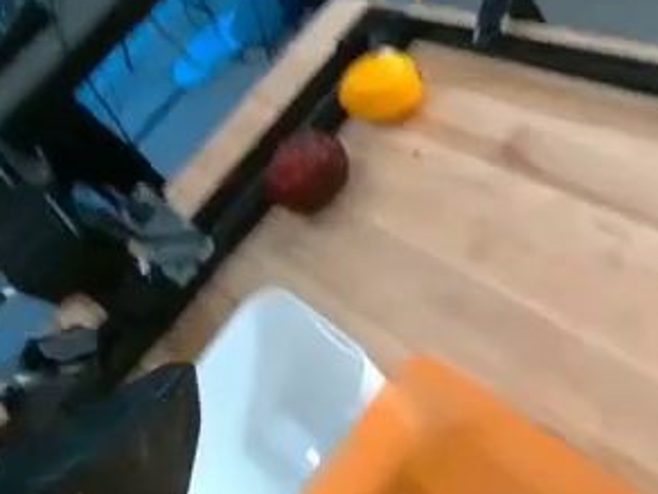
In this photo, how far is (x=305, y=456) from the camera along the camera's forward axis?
51.4 cm

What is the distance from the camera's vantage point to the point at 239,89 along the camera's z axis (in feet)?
9.028

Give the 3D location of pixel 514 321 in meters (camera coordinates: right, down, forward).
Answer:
(0.126, 0.050, 0.481)

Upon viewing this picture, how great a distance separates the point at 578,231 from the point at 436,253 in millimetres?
112

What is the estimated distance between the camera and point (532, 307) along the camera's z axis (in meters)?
0.479

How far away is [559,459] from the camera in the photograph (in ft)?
1.333

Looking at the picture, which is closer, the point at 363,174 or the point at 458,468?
the point at 458,468

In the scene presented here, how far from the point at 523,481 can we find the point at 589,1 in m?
1.846

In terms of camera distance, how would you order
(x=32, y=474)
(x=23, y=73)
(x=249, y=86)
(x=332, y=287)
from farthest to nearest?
1. (x=249, y=86)
2. (x=23, y=73)
3. (x=332, y=287)
4. (x=32, y=474)

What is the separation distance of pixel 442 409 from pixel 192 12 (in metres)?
3.055

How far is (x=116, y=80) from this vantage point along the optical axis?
347.4 centimetres

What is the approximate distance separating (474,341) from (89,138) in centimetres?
63.5

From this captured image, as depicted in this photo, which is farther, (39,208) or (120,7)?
(120,7)

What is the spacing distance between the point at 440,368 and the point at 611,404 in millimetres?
102

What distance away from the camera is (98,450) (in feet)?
0.255

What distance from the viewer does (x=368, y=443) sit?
429mm

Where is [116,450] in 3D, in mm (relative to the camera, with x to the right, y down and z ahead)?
(-23, 22, 81)

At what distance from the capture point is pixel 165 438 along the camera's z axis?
0.305 feet

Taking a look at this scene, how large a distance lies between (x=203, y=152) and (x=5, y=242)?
28.6cm

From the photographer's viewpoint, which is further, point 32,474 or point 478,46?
point 478,46

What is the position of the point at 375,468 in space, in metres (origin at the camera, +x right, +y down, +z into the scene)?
(0.030, 0.137, 0.447)

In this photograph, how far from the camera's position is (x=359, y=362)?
439 millimetres

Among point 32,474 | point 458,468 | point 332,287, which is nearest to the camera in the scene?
point 32,474
